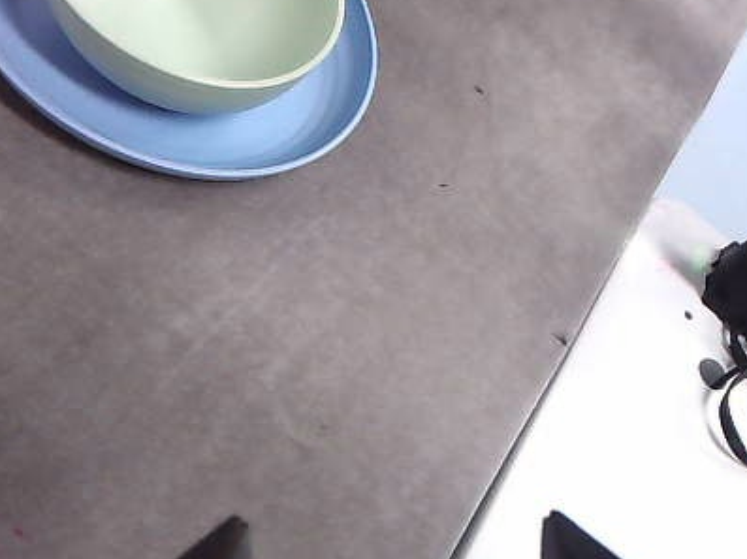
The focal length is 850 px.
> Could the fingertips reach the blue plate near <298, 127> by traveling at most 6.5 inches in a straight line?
no
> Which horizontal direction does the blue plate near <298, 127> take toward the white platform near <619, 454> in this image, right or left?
right
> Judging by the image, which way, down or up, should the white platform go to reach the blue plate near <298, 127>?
up
